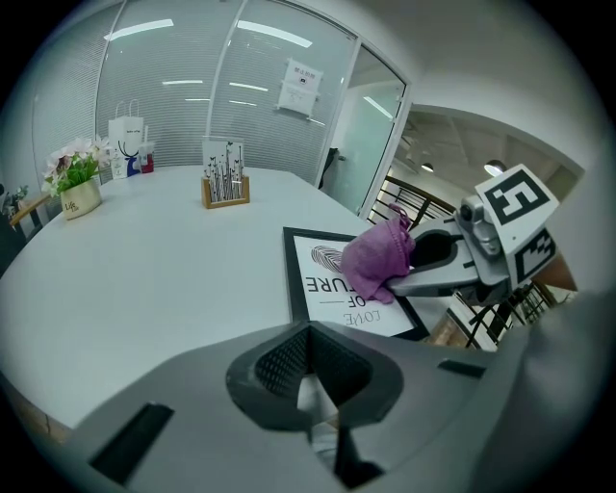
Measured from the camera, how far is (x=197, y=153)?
0.89 metres

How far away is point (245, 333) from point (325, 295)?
0.284 feet

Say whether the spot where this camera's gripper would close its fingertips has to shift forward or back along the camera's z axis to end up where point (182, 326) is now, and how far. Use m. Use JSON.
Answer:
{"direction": "back", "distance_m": 0.021}

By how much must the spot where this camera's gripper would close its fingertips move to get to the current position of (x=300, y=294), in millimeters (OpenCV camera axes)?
(-14, -6, 32)

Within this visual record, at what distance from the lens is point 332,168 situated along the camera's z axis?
8.002 ft

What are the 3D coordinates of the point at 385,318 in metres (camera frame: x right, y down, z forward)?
(0.086, 0.077, 0.139)

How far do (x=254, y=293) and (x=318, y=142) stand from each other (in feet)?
5.13

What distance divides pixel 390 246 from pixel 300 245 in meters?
0.13

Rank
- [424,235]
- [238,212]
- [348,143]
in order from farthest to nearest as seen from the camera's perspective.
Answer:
[348,143]
[238,212]
[424,235]

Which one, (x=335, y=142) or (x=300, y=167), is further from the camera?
(x=335, y=142)

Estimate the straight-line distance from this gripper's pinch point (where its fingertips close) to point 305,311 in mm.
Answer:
21

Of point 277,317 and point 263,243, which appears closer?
point 277,317

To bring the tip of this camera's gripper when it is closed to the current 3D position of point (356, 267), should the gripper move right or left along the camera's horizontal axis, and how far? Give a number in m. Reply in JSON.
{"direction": "right", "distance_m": 0.044}

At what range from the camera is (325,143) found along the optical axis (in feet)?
4.16

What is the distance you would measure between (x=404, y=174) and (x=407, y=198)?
3.728 feet

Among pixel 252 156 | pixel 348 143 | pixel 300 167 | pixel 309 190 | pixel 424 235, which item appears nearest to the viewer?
pixel 424 235

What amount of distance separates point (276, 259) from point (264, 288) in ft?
0.16

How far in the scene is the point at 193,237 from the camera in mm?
180

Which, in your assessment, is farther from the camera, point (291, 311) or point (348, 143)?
point (348, 143)

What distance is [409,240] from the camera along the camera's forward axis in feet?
0.48

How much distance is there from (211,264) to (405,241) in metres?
0.23

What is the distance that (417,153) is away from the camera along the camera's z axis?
2452 mm

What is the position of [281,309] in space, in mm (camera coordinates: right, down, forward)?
(-24, 59, 130)

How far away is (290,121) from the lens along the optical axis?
1035 mm

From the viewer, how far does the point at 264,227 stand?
0.24m

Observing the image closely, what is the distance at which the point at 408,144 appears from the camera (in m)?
2.56

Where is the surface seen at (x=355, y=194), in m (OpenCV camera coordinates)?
(0.737, -0.804, 2.075)
